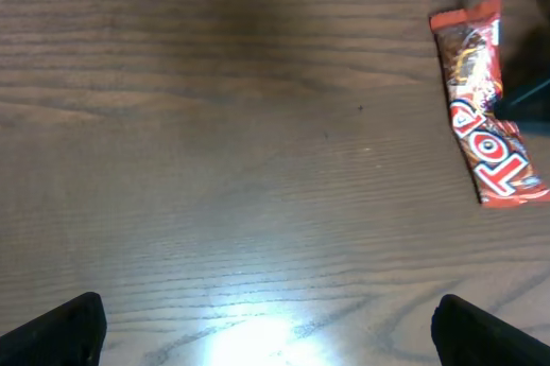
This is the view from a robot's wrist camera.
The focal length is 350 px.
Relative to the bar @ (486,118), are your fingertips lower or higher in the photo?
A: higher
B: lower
B: lower

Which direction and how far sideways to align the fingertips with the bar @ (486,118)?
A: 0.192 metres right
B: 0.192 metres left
A: 0.192 metres right

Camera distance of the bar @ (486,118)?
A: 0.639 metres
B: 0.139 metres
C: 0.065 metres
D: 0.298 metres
D: 0.298 metres

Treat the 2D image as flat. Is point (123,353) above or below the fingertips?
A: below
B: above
A: below

